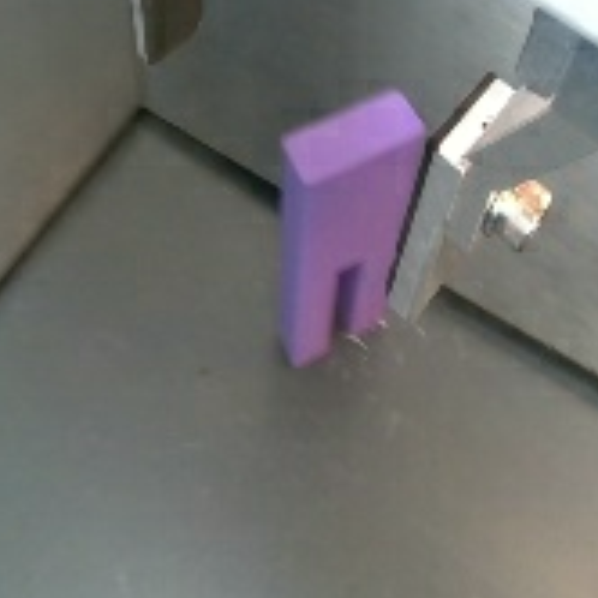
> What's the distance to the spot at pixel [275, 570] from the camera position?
24.6 cm
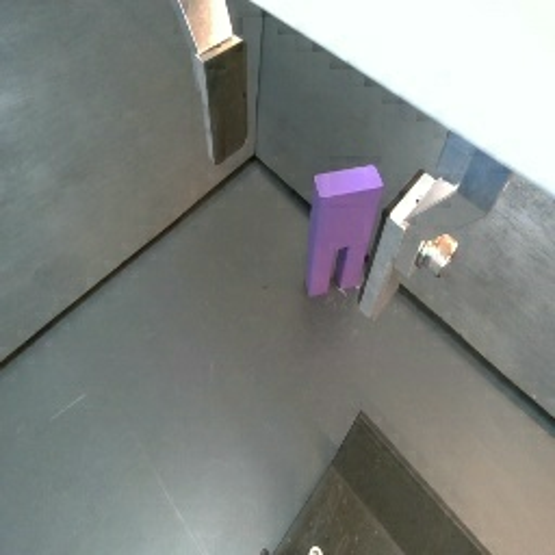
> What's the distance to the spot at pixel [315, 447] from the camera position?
27.5 cm
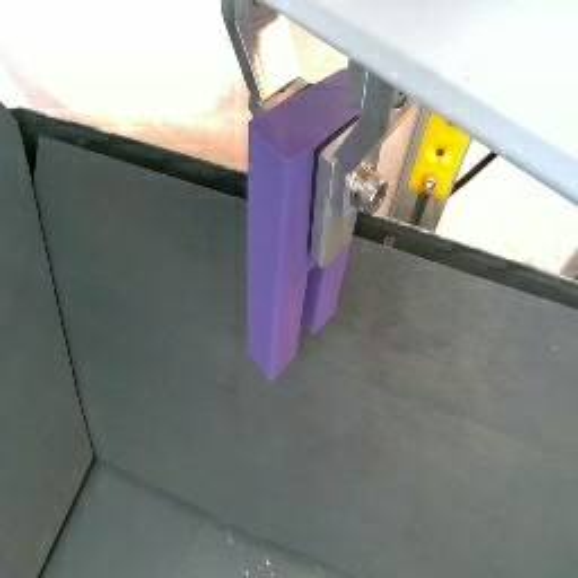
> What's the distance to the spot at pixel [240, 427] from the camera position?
28.9 cm
